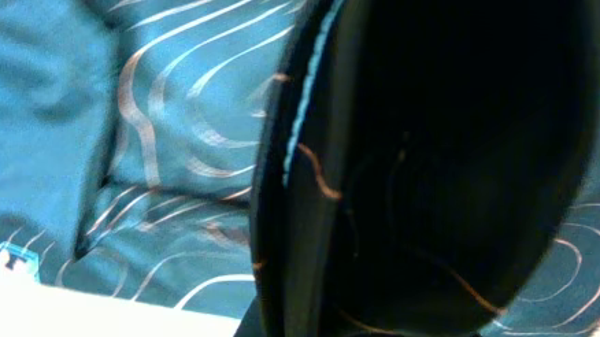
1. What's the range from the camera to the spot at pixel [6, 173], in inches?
8.4 in.
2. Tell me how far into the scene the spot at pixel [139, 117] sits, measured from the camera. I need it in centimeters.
19.0 cm.
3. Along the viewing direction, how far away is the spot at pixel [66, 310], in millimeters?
264 mm.
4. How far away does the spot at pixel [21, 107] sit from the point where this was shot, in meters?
0.198 m.
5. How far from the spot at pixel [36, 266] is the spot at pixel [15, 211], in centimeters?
4.3 cm.
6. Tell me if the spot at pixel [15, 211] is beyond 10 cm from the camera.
Yep.
